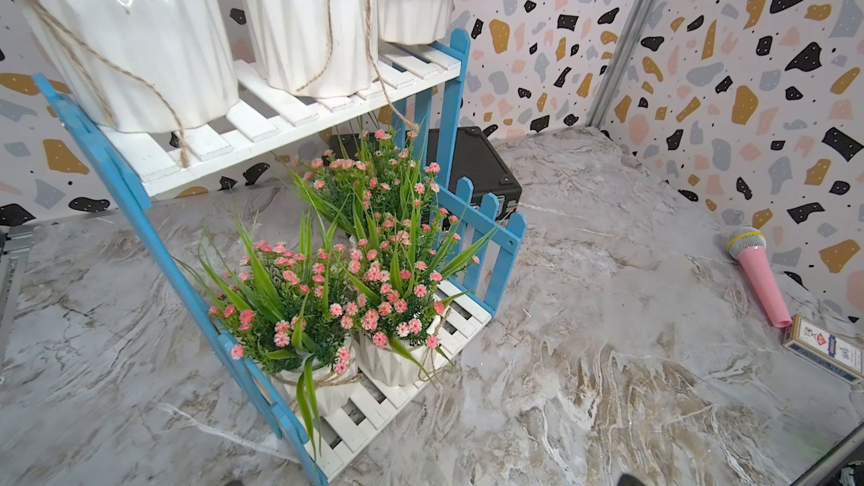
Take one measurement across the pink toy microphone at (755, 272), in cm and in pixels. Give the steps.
Actual span ≈ 17.0 cm
Edge pixels: (741, 228), (773, 325)
Span in the image = √((773 − 741)² + (325 − 228)²) = 102 px
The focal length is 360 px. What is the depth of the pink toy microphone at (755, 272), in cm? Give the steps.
Depth = focal length × actual span ÷ span in the image = 360 × 17.0 ÷ 102 = 60.0 cm
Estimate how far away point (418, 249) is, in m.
0.347
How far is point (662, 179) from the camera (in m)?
0.823
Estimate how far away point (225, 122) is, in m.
0.234
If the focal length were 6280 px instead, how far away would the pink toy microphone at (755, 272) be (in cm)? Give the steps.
Depth = focal length × actual span ÷ span in the image = 6280 × 17.0 ÷ 102 = 1046.7 cm
